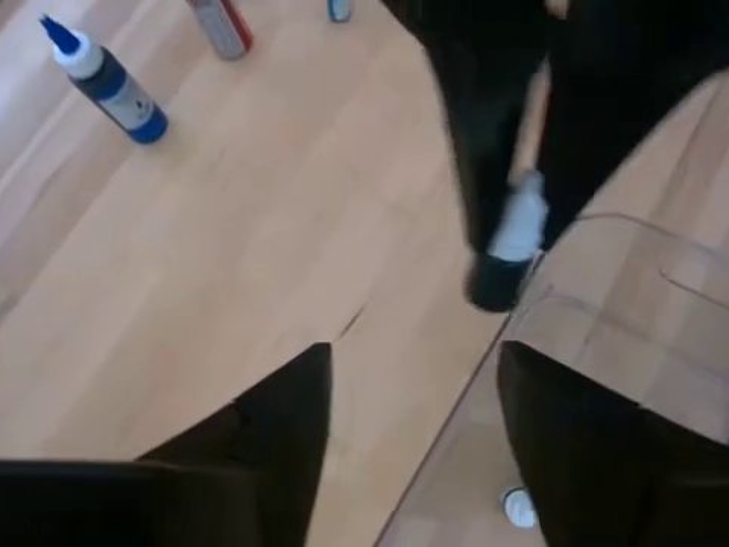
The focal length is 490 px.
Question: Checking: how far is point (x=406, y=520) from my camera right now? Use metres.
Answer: about 0.302 m

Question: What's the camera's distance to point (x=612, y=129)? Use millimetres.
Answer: about 117 mm

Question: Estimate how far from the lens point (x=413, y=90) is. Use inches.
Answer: about 15.2 in

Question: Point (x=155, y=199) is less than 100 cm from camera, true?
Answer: yes

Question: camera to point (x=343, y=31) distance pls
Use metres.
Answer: about 0.411 m

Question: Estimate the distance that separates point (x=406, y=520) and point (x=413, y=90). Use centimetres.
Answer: about 30.8 cm

